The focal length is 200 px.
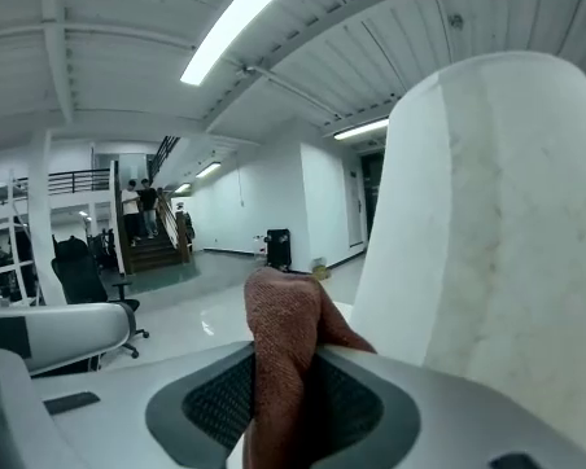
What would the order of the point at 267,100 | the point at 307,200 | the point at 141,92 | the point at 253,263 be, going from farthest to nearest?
the point at 253,263 → the point at 307,200 → the point at 267,100 → the point at 141,92

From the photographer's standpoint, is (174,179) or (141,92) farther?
(174,179)

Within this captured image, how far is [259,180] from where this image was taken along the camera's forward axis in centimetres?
390.3

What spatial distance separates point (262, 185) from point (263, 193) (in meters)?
0.16

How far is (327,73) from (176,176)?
4.34 metres

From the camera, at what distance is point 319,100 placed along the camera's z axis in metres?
2.73

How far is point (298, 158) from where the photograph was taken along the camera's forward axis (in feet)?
10.67

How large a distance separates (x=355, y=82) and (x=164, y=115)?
2.80 metres

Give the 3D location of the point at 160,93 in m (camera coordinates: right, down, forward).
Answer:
(-1.673, -1.849, 1.931)

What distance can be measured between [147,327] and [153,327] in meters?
0.09

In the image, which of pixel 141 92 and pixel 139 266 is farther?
pixel 139 266

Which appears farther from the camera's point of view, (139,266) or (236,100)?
(139,266)

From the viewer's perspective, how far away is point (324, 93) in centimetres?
256.6

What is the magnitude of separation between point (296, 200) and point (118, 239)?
12.474ft

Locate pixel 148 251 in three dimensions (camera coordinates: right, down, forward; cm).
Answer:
(-340.3, 37.1, 394.5)

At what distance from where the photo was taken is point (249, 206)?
4217 mm

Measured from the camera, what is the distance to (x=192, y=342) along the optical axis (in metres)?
1.63

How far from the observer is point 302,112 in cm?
303.1

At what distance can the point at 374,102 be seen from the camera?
2780mm

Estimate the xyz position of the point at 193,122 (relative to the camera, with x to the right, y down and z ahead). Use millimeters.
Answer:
(-1577, -1843, 2747)

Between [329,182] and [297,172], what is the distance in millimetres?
796

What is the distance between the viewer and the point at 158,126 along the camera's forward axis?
7.806 feet

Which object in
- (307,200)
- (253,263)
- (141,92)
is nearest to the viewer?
(141,92)
